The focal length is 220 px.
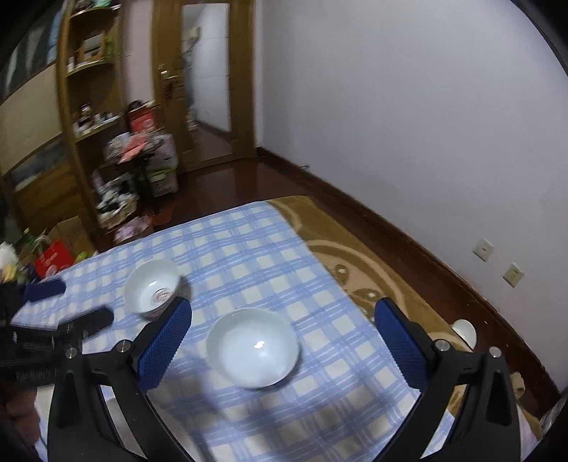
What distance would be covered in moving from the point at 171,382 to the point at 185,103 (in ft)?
6.399

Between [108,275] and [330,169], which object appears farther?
[330,169]

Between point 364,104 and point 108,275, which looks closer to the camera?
point 108,275

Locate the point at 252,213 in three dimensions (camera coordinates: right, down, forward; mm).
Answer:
(-74, -54, 526)

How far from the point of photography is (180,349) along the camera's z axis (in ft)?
0.864

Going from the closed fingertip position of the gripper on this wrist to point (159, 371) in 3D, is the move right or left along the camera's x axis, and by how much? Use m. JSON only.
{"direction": "left", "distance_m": 0.052}

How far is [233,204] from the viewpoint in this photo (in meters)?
1.460

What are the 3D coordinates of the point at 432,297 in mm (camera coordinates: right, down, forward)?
(715, 298, 843)

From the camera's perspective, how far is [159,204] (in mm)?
1401

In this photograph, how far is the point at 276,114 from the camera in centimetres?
169.3

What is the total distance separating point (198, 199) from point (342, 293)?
1.404 meters

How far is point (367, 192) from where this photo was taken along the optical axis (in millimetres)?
1217

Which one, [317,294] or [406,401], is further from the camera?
[317,294]

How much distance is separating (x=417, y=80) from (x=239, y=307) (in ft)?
3.634

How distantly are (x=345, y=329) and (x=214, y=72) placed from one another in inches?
82.26

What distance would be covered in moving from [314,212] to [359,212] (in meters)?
0.829

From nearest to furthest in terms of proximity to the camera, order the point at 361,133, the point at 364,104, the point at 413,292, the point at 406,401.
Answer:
the point at 406,401, the point at 413,292, the point at 364,104, the point at 361,133

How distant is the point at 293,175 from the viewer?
1.782 m

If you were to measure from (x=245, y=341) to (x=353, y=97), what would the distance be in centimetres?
125.8

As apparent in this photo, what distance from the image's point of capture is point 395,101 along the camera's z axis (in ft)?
2.673

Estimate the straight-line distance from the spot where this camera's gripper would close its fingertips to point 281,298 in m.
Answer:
0.223

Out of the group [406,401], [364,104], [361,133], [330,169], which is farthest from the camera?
[330,169]

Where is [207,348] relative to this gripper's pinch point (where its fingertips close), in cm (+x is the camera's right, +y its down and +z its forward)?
(-9.2, 9.9, 9.8)

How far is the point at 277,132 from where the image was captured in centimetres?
179.2

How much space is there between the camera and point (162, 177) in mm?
1384

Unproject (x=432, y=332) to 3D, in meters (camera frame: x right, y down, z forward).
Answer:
(0.259, 0.169, 0.289)

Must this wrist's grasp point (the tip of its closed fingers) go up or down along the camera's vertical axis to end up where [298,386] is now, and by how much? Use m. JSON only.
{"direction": "down", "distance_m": 0.160}
